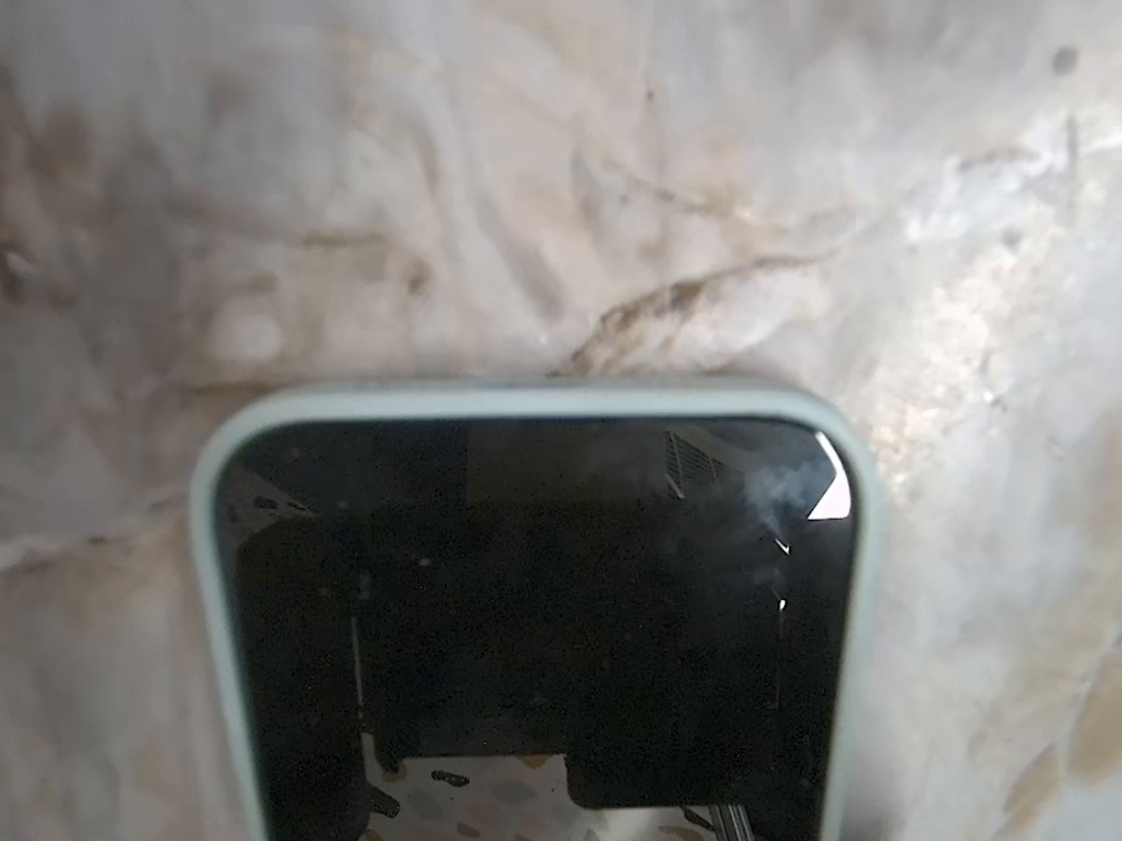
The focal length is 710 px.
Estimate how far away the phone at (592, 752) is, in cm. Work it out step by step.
Physical size ≈ 7.7 cm
Endpoints: (230, 752), (846, 752)
Apparent size = 846 − 230 = 616 px
Depth = focal length × physical size ÷ apparent size = 710 × 7.7 ÷ 616 = 8.9 cm
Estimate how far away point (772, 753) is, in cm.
9.0
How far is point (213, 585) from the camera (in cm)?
8.0
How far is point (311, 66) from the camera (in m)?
0.07
